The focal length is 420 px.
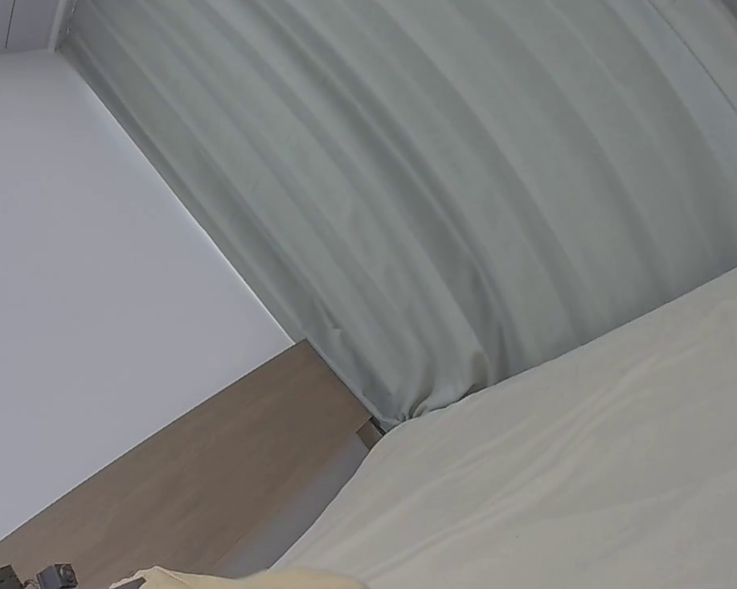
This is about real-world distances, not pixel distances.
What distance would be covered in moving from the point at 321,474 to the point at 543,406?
753 mm

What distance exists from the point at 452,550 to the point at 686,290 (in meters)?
0.87

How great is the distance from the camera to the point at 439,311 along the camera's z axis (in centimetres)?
128.4

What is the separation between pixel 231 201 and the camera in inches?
61.88

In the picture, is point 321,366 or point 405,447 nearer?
point 405,447

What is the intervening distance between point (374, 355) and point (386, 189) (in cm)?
56.9

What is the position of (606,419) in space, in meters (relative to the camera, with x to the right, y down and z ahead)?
(0.408, 0.192, 0.635)

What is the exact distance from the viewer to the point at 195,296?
57.56 inches

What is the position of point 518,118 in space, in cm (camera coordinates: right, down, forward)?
(36.9, -44.6, 101.7)

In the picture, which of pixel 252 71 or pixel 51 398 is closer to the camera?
pixel 51 398

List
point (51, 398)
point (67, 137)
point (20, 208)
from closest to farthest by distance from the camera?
point (51, 398) → point (20, 208) → point (67, 137)

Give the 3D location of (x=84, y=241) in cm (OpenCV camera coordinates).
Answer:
(-98.9, -23.6, 131.5)

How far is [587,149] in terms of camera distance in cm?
96.1

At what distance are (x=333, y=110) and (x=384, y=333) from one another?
0.73 m

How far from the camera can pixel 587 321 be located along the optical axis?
3.538 ft

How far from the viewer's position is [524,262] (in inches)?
44.36

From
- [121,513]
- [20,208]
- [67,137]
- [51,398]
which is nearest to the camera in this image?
[121,513]

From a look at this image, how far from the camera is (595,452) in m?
0.56

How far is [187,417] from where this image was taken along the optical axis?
1.11 meters

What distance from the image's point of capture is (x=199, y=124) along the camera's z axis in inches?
59.32

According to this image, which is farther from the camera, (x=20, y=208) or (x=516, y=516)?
(x=20, y=208)

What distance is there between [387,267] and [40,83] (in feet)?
6.14

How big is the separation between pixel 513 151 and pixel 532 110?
11.1 centimetres
